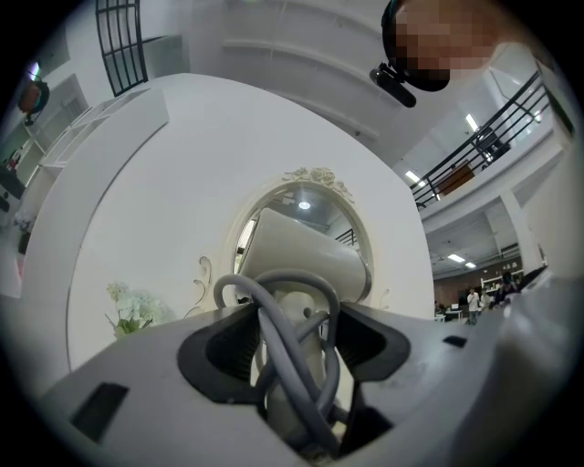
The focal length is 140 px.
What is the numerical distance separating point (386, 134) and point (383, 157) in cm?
75.9

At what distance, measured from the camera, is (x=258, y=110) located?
0.73 metres

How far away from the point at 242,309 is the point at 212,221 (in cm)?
36.4

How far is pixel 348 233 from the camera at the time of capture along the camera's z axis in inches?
20.65

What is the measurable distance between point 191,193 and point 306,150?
569mm

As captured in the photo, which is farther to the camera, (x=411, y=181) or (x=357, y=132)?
(x=411, y=181)

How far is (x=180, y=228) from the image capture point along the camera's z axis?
1.110 feet

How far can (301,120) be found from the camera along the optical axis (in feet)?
2.67

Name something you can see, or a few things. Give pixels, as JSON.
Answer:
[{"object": "grey cord", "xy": [292, 365]}]

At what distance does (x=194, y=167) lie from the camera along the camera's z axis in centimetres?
43.5

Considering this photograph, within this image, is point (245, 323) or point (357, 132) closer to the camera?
point (245, 323)

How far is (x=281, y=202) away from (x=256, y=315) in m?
0.43

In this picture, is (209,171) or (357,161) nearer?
(209,171)

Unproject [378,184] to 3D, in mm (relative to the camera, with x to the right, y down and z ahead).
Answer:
(517, -304, 736)

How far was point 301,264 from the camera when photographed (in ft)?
0.32

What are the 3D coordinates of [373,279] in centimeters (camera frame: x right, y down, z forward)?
(27.8, 15.7, 42.6)

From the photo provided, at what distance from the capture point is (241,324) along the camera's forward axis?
0.07m

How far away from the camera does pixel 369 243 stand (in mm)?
480
